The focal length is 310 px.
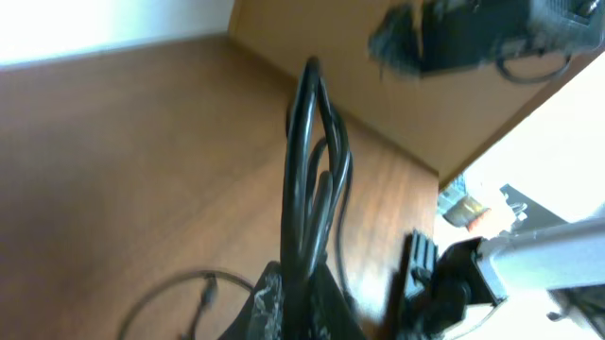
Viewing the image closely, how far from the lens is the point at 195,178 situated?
0.506 meters

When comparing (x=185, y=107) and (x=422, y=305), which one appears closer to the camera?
(x=422, y=305)

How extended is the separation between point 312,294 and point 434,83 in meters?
0.863

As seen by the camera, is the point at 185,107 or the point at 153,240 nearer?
the point at 153,240

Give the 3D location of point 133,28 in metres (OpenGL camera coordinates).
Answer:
(-0.379, 0.318, -0.681)

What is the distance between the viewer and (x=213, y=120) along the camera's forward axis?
63.4 centimetres

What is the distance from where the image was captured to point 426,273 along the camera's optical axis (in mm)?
516

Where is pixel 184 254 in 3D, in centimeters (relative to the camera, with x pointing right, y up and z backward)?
(-15.7, -11.1, -40.6)

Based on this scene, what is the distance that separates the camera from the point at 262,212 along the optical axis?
1.688 feet

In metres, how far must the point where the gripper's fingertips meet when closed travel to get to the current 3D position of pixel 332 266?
0.419

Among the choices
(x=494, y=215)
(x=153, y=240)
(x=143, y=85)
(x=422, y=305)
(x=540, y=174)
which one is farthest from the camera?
(x=494, y=215)

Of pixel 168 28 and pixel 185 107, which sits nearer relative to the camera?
pixel 185 107

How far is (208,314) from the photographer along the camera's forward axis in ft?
1.196

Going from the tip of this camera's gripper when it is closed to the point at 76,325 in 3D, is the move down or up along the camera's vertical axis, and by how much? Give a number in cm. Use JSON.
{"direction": "down", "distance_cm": 12.2}

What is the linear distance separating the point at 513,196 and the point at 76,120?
2.814 meters

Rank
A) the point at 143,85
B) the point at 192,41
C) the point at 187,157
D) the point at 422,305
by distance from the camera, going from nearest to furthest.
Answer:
the point at 422,305 < the point at 187,157 < the point at 143,85 < the point at 192,41

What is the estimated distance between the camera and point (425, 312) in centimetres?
43.0

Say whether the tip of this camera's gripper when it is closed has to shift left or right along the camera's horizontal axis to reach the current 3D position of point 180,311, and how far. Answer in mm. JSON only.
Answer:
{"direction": "left", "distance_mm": 142}

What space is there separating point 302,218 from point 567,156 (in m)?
2.752

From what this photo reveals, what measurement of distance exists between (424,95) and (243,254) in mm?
670

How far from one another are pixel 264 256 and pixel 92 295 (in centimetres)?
21.2

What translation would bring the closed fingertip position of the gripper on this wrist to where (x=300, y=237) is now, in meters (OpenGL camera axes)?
(0.000, 0.013, -0.002)

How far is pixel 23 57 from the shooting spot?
52.2 centimetres

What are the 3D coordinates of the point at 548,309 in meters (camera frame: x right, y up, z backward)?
(1.666, -0.941, -2.060)

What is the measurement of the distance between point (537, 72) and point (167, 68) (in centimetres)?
85.4

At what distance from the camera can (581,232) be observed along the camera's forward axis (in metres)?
0.310

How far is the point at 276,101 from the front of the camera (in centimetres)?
80.8
